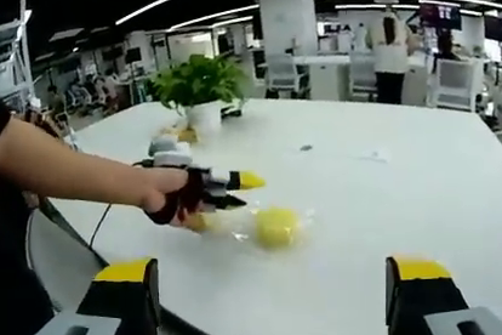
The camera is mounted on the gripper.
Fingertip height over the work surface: 0.225 m
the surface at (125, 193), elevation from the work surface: 0.173 m
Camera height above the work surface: 0.329 m
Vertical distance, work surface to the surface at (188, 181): 0.140 m
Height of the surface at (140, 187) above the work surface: 0.171 m
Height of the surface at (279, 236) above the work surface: 0.034 m
